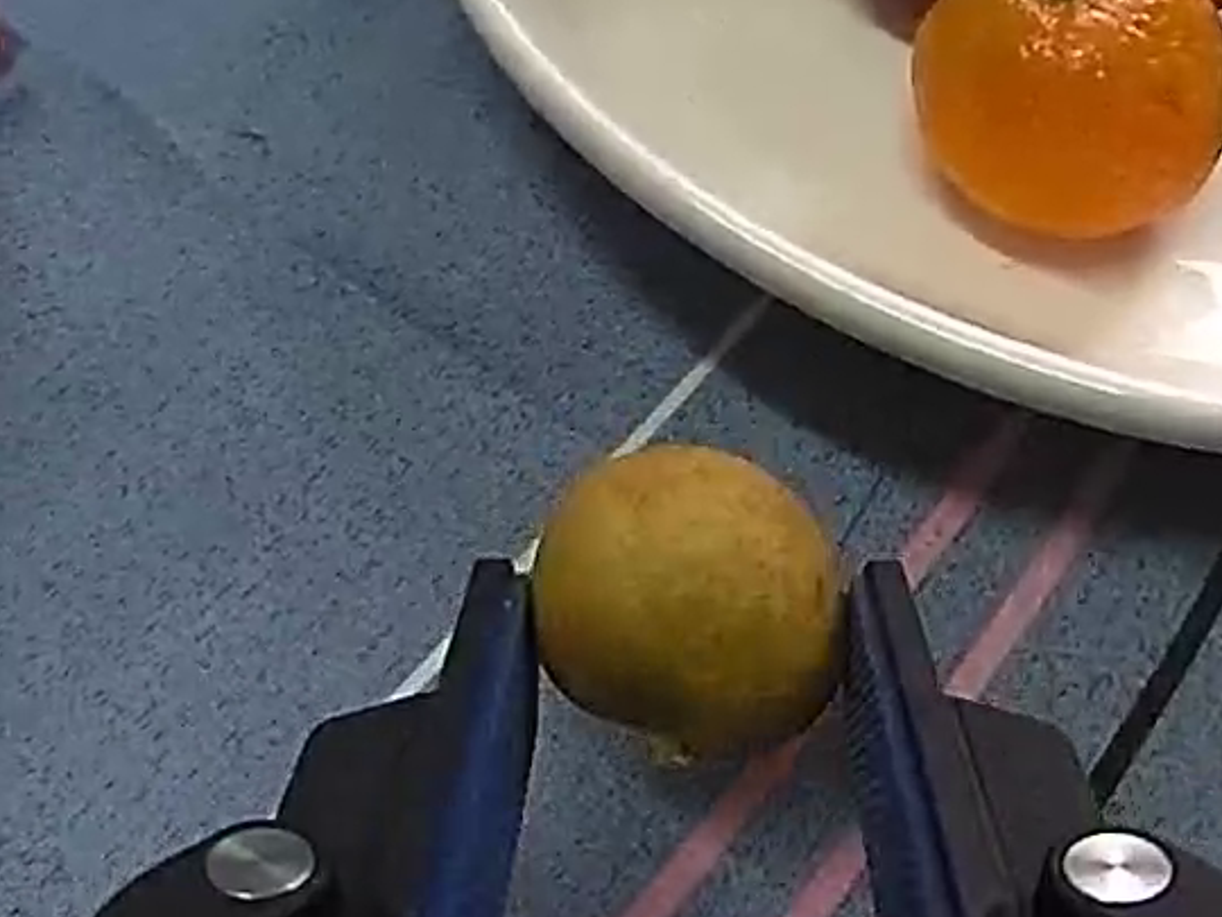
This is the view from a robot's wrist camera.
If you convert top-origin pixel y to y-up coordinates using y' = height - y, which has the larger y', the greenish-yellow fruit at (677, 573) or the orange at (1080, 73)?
the orange
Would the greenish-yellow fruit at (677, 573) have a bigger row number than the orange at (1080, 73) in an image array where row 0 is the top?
yes
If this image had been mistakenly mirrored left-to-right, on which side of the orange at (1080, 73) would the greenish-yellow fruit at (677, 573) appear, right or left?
right
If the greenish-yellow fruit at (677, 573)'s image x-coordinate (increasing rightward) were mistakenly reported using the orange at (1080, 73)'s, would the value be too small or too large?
too large
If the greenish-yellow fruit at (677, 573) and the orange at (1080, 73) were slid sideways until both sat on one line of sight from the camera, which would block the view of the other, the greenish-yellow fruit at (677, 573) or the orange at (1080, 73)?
the greenish-yellow fruit
